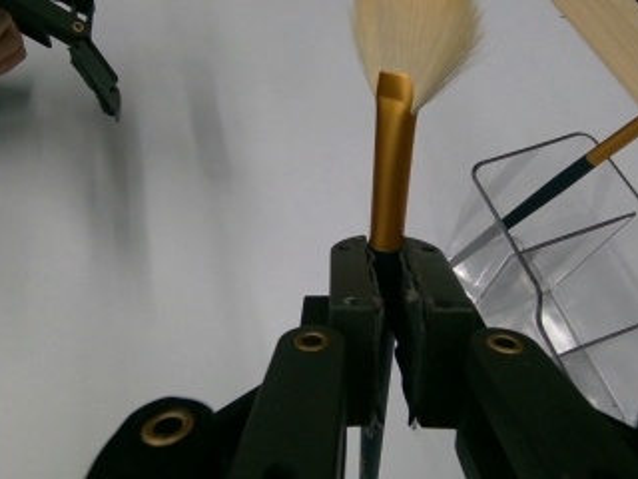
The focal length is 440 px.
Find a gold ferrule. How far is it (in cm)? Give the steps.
Location: (395, 118)
Endpoints: (389, 251), (398, 75)
Span in the image = √((398 - 389)² + (251 - 75)²) = 176 px
Actual span ≈ 3.6 cm
Distance from the camera = focal length × actual span / span in the image = 440 × 3.6 / 176 = 9.0 cm
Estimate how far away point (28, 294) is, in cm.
28.6
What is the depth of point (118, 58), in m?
0.383
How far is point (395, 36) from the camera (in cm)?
8.4
